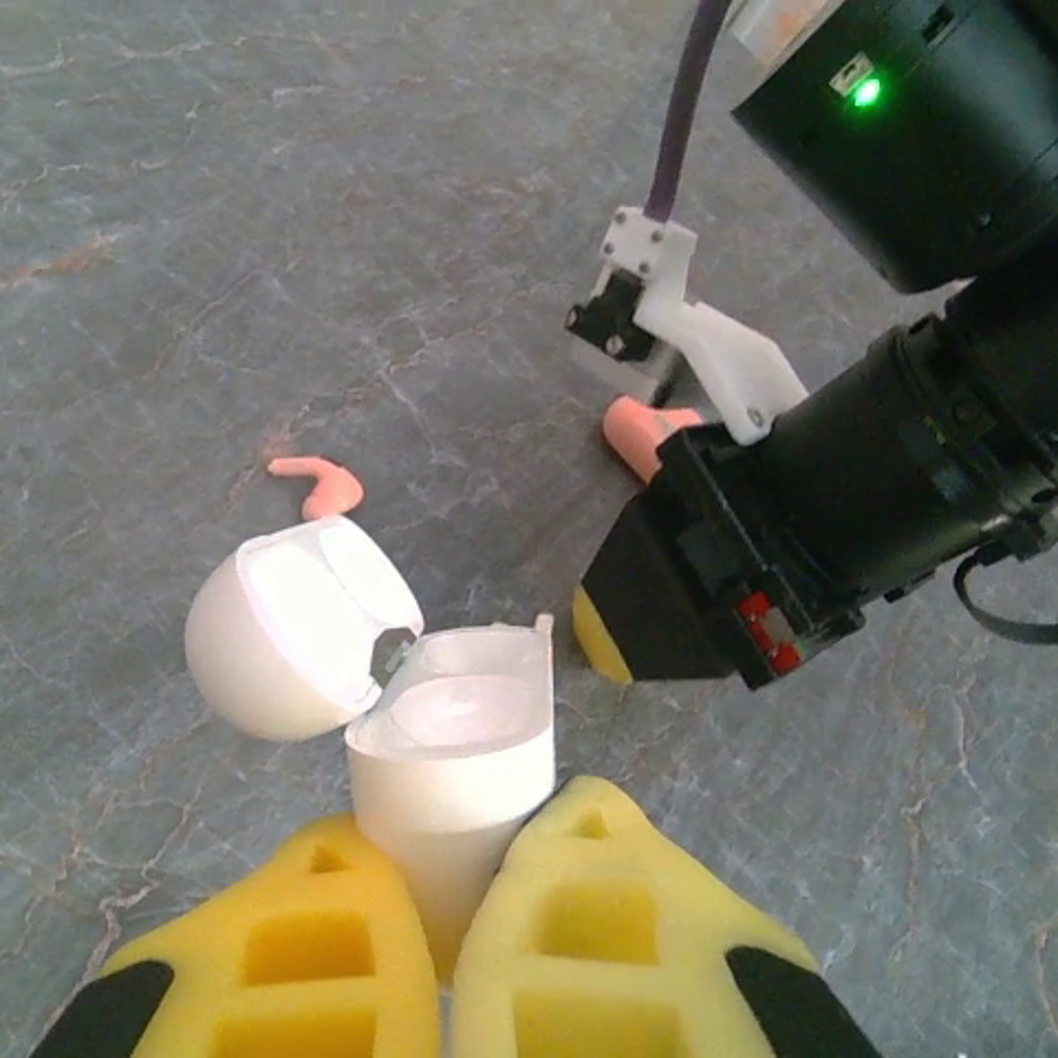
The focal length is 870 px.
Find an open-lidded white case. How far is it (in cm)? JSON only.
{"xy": [448, 772], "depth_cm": 7.8}
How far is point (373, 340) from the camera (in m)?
0.35
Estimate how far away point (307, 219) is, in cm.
37.0
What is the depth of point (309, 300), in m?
0.34
